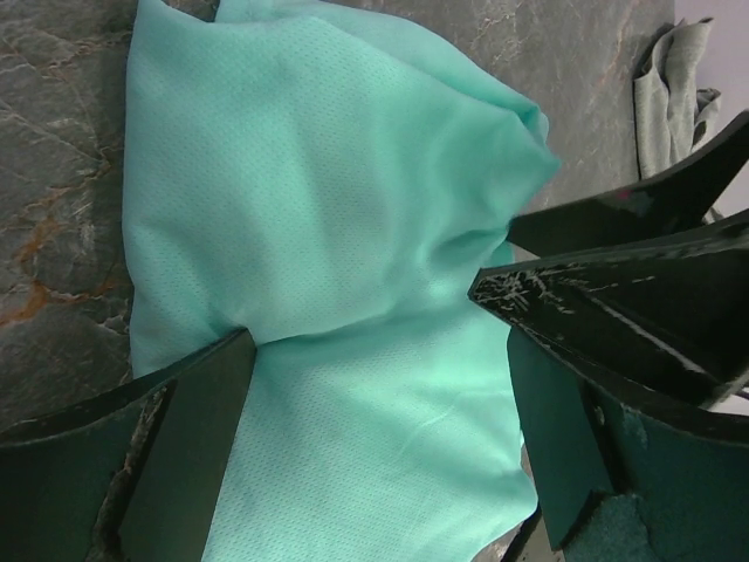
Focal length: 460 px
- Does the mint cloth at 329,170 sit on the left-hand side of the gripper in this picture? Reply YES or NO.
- YES
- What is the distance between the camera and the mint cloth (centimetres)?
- About 13.2 centimetres
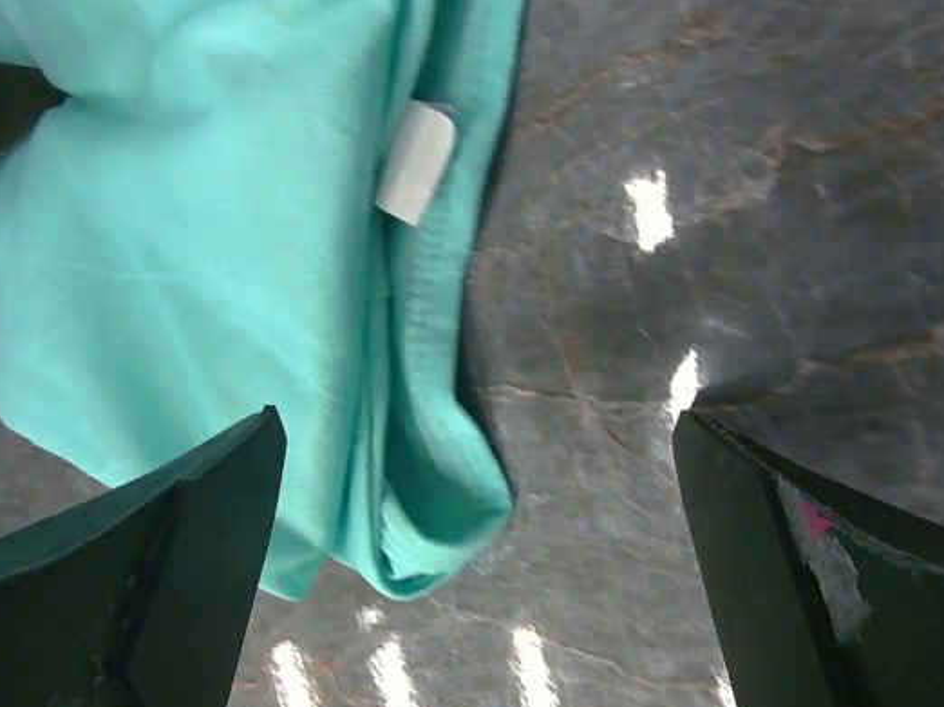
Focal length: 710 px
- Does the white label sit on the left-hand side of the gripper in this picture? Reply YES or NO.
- YES
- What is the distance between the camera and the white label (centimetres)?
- About 15.8 centimetres
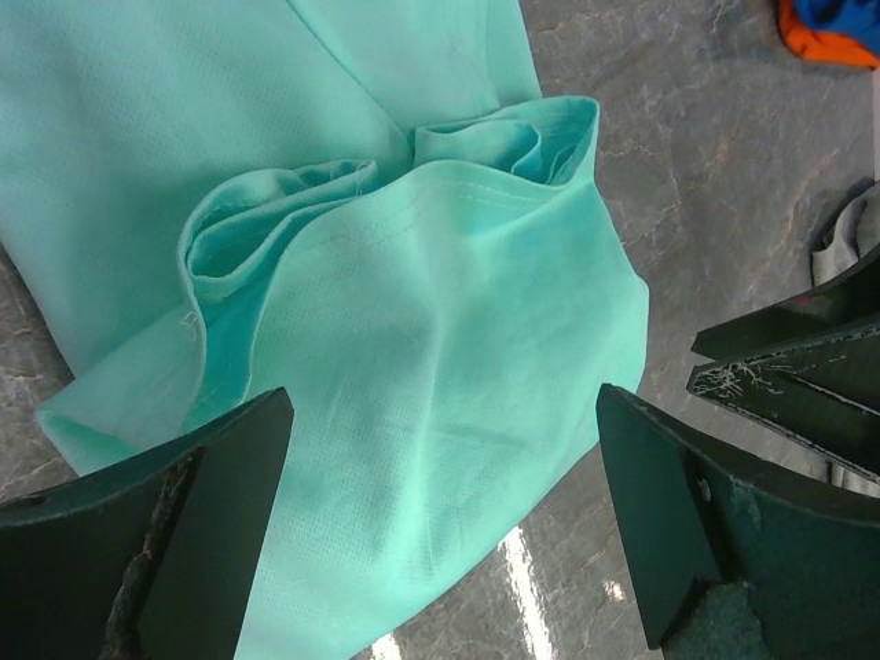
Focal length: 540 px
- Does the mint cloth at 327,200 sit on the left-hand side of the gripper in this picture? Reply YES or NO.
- YES
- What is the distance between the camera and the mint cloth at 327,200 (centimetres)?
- About 16.4 centimetres
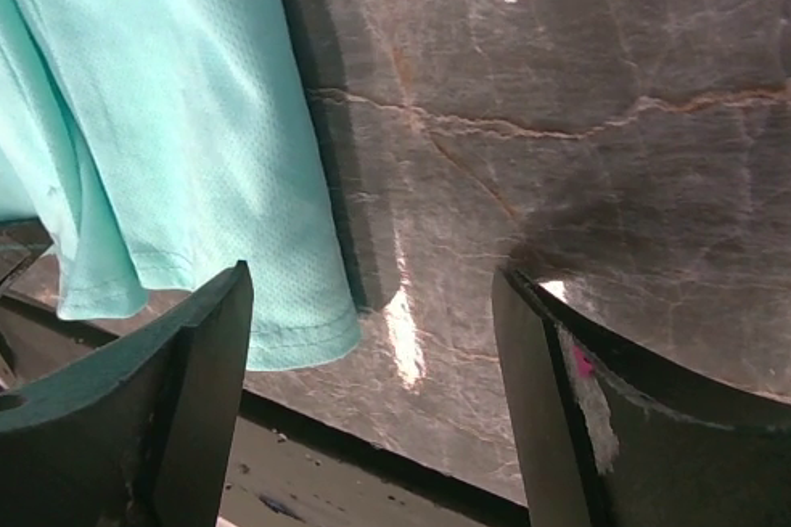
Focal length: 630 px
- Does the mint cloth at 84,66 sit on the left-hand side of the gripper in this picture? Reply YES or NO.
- YES
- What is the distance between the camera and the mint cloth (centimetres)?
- About 18.4 centimetres
